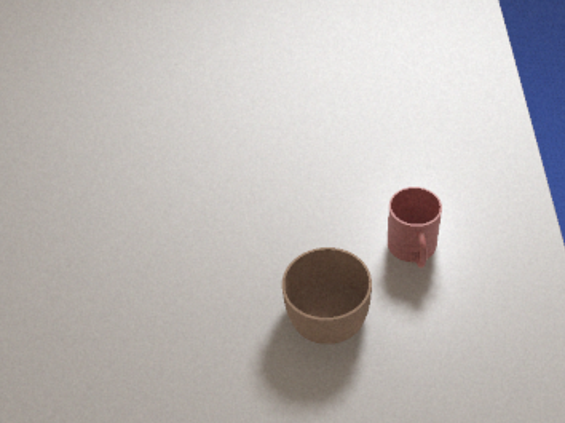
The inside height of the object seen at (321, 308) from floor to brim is 6.9 centimetres.
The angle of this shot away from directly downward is 42 degrees.
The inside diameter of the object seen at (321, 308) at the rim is 11.4 centimetres.
